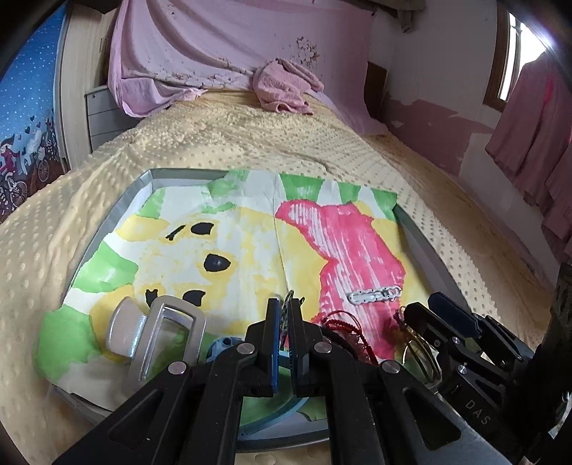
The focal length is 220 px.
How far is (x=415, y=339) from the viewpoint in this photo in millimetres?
154

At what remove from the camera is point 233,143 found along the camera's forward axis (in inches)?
15.83

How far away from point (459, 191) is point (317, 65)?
113.5 cm

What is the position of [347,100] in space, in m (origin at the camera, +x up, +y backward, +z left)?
(1.002, -1.191, -0.436)

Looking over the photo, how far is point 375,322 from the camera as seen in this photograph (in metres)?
0.17

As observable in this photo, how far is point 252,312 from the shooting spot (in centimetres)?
15.8

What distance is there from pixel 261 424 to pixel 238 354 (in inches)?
1.99

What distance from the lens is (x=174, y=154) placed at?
285 millimetres

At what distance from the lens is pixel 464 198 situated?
0.68 metres

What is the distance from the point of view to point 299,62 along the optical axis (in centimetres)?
101.7

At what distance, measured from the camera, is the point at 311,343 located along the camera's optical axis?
0.269 ft

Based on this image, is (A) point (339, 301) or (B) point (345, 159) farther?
(B) point (345, 159)

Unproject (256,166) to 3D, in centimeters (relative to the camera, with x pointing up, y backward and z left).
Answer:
(13.5, -33.9, 4.2)

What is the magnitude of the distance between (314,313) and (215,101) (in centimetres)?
95.6

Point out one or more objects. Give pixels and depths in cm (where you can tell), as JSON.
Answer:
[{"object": "dotted yellow blanket", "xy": [250, 142], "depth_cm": 42.5}, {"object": "silver buckle", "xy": [168, 332], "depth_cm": 13.0}, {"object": "grey tray", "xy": [118, 211], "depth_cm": 16.4}, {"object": "small dark hair clip", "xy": [285, 317]}, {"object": "blue bracelet", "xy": [286, 415]}, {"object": "white chain-link clip", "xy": [374, 295]}]

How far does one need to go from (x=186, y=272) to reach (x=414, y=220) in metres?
0.36

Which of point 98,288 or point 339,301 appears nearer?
point 98,288

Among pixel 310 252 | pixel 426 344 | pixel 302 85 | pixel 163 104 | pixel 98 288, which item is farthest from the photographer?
pixel 302 85
